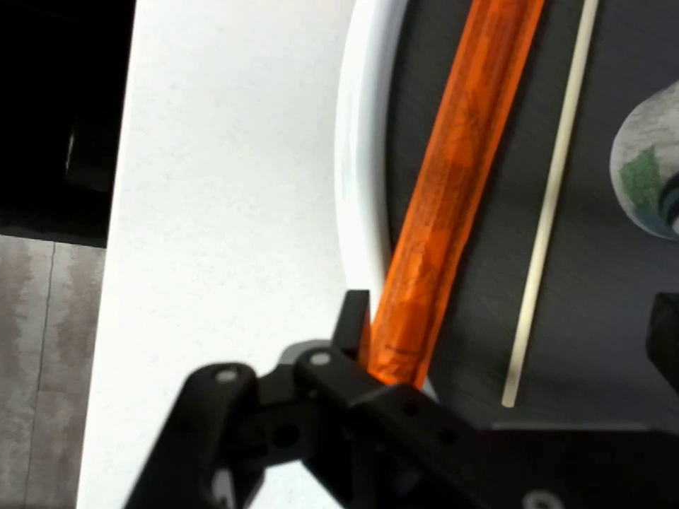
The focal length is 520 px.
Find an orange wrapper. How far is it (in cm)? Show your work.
Location: (443, 206)
Opposite edges: (417, 176), (483, 197)
Apparent span = sqrt((483 - 417)**2 + (197 - 176)**2) = 69 px
Real span ~ 2.6 cm
Depth = focal length * real span / apparent span = 520 * 2.6 / 69 = 19.6 cm
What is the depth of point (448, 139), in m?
0.19
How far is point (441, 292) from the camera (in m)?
0.19
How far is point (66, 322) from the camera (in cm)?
100.2
